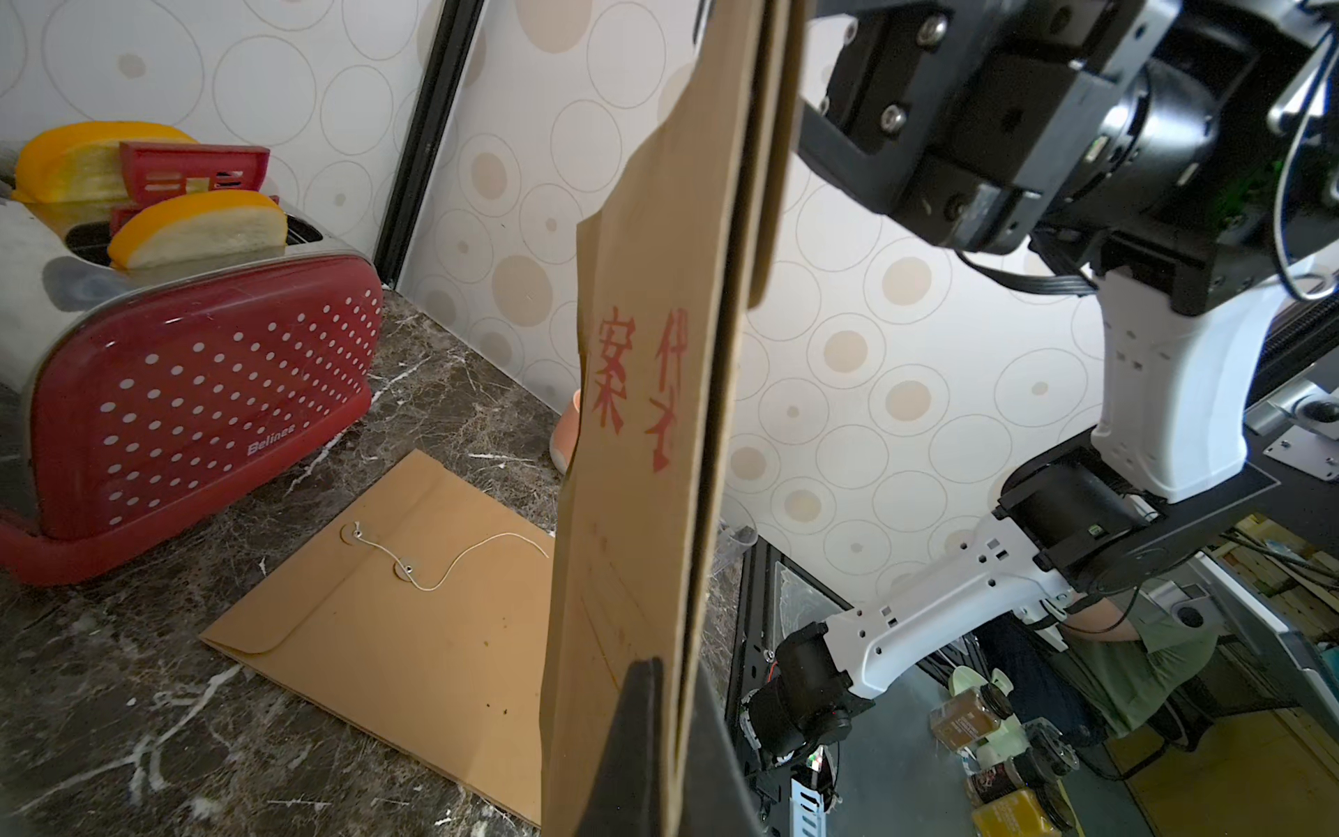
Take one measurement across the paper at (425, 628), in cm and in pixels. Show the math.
Real size ~ 23.1 cm
Edge pixels: (368, 732), (496, 502)
Apparent size = sqrt((496 - 368)**2 + (732 - 502)**2) = 263 px
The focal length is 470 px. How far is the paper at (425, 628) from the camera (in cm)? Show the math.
Depth = focal length * real size / apparent size = 470 * 23.1 / 263 = 41.3 cm
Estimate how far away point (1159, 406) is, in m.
0.271
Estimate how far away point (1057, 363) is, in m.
0.603
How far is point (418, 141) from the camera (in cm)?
66.7
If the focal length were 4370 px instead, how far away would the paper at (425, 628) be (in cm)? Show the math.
Depth = focal length * real size / apparent size = 4370 * 23.1 / 263 = 383.8 cm
